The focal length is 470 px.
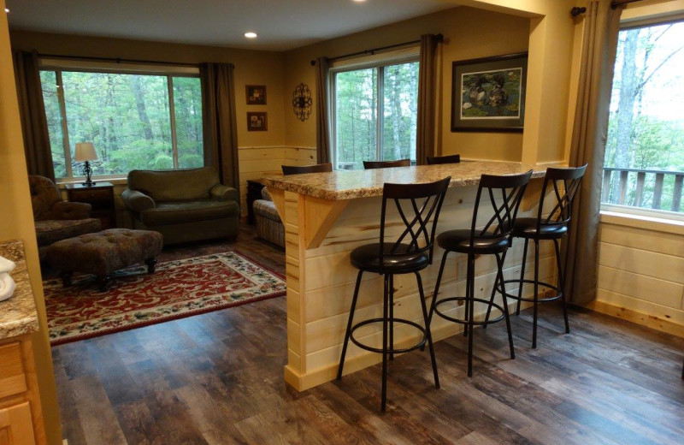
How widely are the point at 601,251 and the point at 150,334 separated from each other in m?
3.33

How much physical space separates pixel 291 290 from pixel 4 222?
1319mm

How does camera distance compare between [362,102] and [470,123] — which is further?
[362,102]

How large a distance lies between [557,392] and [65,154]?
6.10 metres

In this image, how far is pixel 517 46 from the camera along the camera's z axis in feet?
13.1

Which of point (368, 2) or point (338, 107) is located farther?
point (338, 107)

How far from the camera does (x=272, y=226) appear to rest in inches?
216

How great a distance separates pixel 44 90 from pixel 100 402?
4.87 meters

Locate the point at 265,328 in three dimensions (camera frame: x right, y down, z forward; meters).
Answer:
(-0.53, 0.74, 3.32)

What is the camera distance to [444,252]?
301 cm

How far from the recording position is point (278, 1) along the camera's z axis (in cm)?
421

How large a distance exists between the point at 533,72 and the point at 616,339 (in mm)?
1927

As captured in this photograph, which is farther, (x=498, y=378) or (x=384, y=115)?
(x=384, y=115)

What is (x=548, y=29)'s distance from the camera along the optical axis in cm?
334

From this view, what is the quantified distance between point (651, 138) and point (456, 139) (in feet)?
5.45

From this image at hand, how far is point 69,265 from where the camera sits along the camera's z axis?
4.02 m

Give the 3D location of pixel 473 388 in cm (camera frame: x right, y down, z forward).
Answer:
(70, 88, 253)

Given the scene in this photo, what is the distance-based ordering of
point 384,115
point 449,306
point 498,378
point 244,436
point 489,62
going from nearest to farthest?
point 244,436
point 498,378
point 449,306
point 489,62
point 384,115

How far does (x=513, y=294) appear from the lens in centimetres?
354

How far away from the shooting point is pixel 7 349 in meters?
1.19

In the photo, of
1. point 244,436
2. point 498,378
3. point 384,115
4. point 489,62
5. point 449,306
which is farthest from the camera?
point 384,115

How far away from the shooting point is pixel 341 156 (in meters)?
6.44

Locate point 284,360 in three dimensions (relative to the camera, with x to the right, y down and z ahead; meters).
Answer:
(-0.35, 0.83, 2.86)
